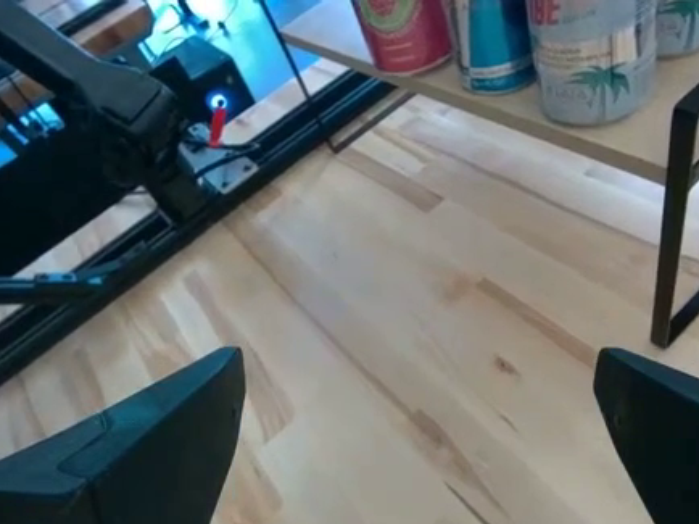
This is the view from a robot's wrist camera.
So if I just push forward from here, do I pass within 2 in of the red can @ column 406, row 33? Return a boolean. false
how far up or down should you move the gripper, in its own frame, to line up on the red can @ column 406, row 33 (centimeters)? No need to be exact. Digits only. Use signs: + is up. 9
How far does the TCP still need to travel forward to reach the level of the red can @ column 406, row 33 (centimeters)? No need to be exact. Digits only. 28
